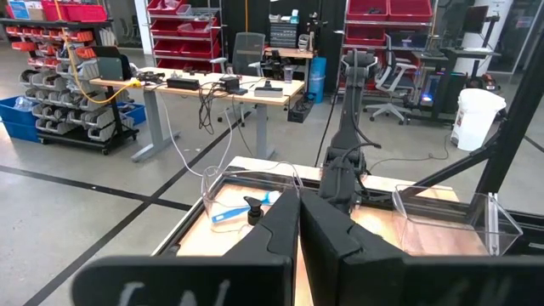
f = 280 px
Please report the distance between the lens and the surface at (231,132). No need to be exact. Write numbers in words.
three hundred thirty-eight centimetres
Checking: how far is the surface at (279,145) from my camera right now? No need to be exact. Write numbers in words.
three hundred seven centimetres
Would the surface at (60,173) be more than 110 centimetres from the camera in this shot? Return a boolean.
true
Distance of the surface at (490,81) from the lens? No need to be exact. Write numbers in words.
three hundred forty-two centimetres
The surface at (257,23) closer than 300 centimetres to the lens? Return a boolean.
false
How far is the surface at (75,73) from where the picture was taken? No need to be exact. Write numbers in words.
two hundred thirty-seven centimetres
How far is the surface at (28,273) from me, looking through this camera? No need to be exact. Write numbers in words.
one hundred fifty-five centimetres
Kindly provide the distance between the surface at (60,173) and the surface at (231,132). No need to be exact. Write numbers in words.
one hundred seventy-four centimetres
